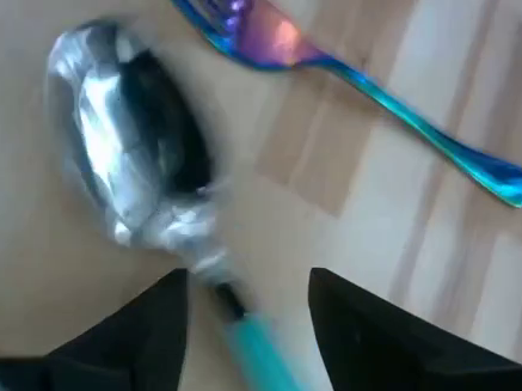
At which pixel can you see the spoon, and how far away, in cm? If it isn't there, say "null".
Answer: 133,144, 9.8 cm
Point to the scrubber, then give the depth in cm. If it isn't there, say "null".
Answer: null
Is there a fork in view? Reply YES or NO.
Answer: YES
